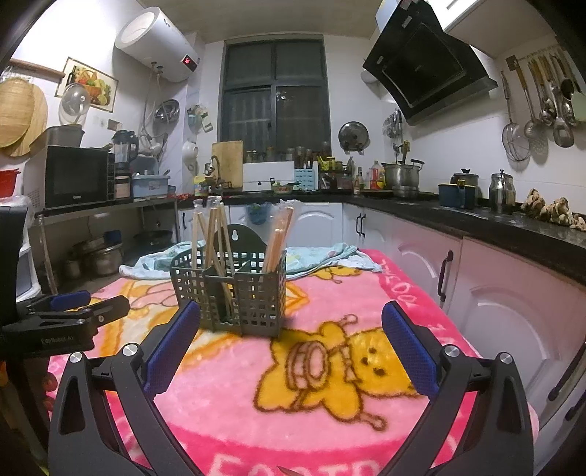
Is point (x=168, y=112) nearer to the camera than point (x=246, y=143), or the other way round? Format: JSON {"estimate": "point (x=168, y=112)"}
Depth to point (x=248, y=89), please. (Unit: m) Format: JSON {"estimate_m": 2.0}
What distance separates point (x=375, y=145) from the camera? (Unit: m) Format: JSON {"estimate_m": 1.9}
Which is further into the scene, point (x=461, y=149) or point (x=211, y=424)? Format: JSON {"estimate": "point (x=461, y=149)"}
